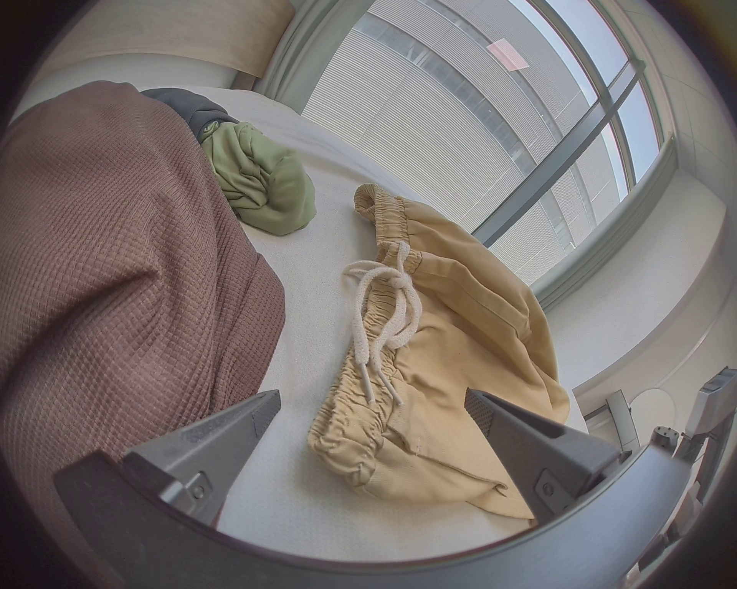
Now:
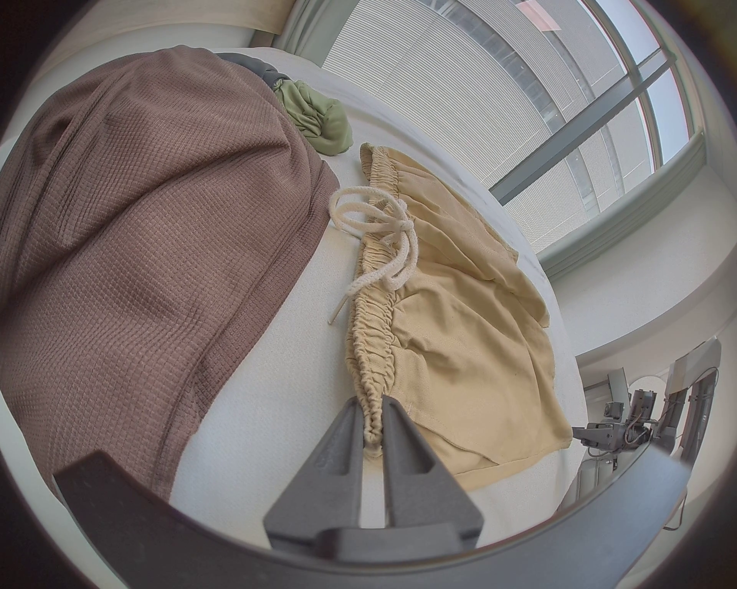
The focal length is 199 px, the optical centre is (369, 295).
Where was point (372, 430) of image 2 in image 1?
moved
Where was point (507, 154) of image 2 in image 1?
[484, 200]
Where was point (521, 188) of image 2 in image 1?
[500, 233]
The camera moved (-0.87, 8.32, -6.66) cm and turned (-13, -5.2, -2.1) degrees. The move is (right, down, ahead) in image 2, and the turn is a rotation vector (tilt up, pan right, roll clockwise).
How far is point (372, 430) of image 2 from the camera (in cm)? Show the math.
Match in image 1: it moved, so can't triangulate
Estimated depth ≈ 6.8 cm
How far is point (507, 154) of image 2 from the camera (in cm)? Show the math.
Match in image 1: (484, 200)
Lens distortion: too large to triangulate
Estimated depth ≈ 96.5 cm
